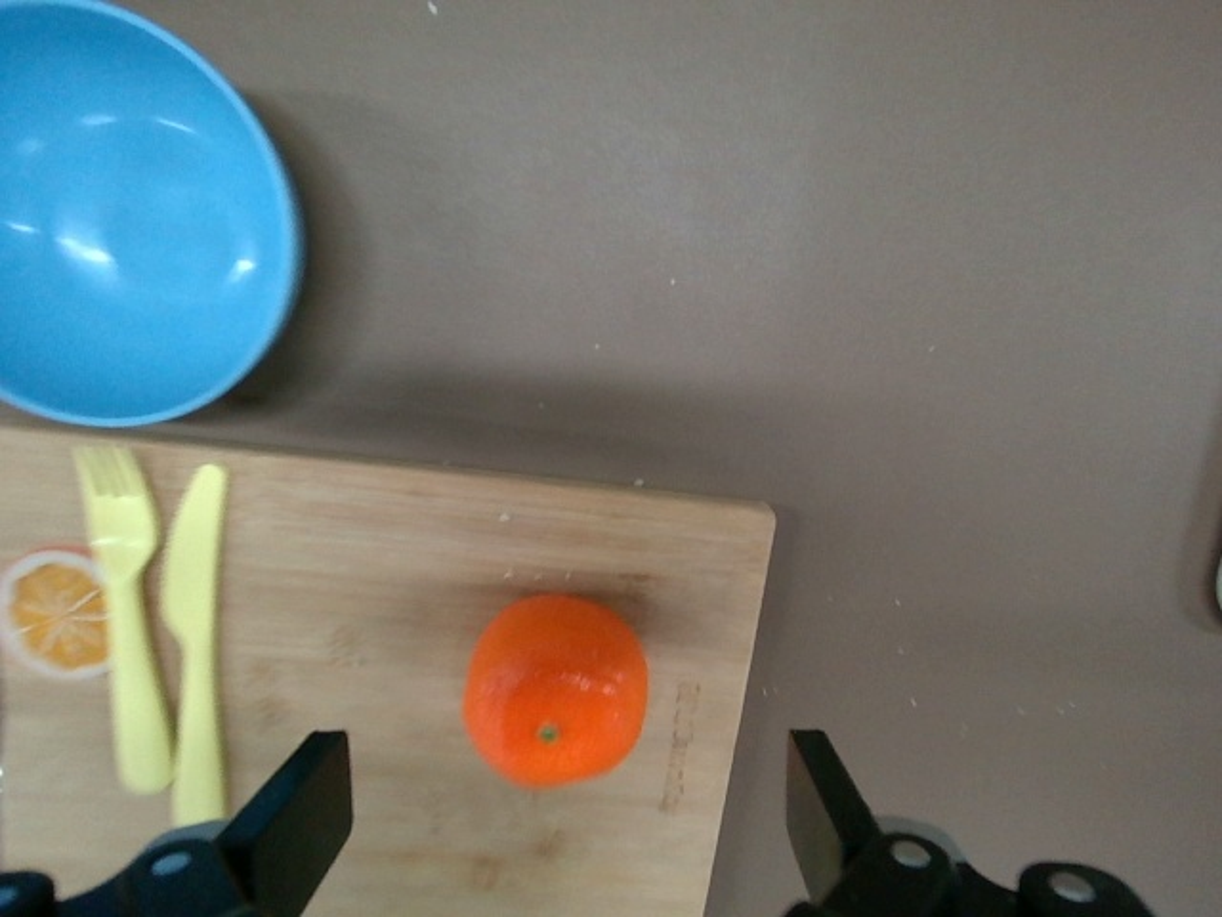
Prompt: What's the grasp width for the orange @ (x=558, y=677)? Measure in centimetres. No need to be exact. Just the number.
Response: 7

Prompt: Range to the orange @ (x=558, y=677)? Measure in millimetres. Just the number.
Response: 271

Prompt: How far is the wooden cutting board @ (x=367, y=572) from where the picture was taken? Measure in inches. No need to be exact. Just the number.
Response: 12

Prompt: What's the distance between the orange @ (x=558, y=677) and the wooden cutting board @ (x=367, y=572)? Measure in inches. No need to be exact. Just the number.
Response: 4

